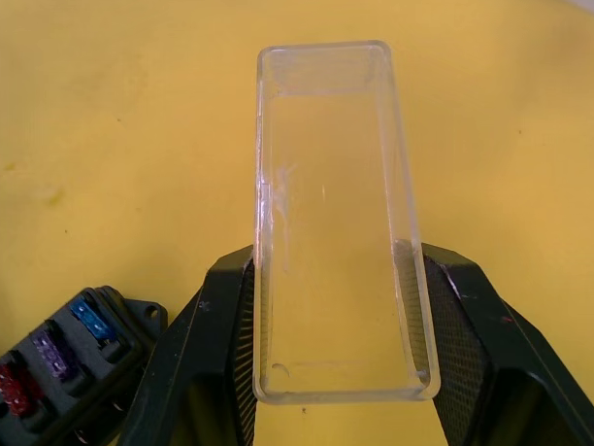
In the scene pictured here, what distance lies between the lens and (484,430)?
63 mm

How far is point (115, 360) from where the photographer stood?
0.434 ft

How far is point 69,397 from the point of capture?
12.6 cm

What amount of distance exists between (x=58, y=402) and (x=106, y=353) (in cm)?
2.1

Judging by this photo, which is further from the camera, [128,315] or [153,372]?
[128,315]

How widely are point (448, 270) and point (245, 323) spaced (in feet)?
0.133

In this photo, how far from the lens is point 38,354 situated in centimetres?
13.3

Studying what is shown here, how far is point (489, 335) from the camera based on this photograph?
0.062 m

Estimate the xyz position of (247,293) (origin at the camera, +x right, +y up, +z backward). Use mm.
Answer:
(-10, -14, -73)

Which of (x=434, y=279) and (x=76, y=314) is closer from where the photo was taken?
(x=434, y=279)

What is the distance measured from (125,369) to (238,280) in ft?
0.296

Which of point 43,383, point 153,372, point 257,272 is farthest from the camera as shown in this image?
point 43,383

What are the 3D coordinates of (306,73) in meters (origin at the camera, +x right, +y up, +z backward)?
(0.003, 0.045, -0.113)

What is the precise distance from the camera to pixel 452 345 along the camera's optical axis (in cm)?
6.8

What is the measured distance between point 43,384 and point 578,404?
0.152m

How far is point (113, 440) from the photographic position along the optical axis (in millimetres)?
141

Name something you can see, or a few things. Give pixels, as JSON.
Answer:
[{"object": "clear cover", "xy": [337, 213]}]

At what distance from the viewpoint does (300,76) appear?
4.49 inches
